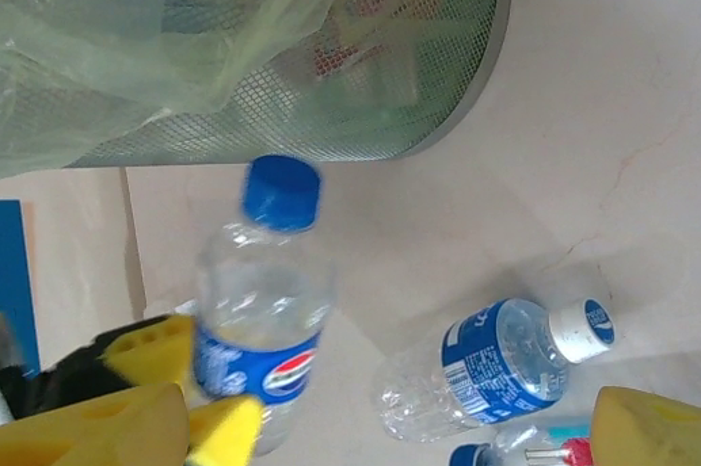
fingertip-to-blue-capped bottle at (266, 291) lateral offset: 5 cm to the left
the blue-capped bottle at (266, 291) depth value: 21 cm
